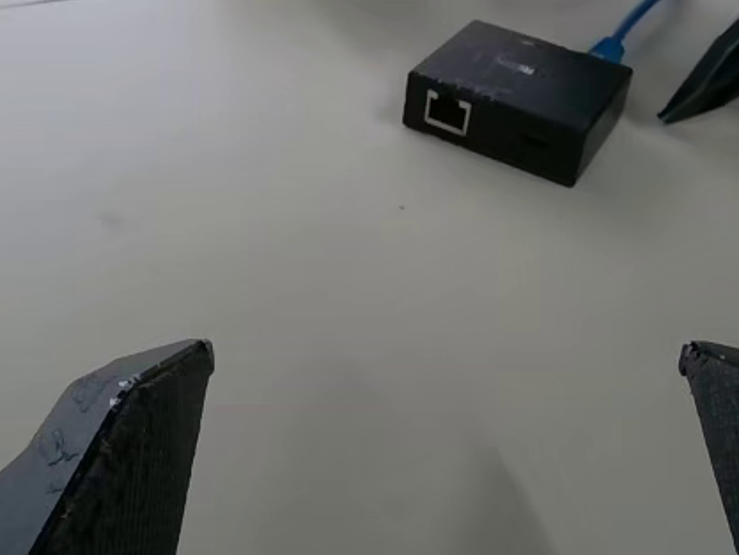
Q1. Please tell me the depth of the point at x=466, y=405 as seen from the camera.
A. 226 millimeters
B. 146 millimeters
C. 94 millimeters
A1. B. 146 millimeters

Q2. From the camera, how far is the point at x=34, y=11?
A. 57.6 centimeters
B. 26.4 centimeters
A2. B. 26.4 centimeters

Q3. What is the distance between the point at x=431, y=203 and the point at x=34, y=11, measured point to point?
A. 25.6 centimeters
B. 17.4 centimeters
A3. B. 17.4 centimeters

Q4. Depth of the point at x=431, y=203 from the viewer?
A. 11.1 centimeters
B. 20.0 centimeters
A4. B. 20.0 centimeters

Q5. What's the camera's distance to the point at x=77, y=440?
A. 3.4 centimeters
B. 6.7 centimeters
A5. B. 6.7 centimeters

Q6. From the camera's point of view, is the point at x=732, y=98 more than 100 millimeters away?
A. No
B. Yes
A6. B. Yes

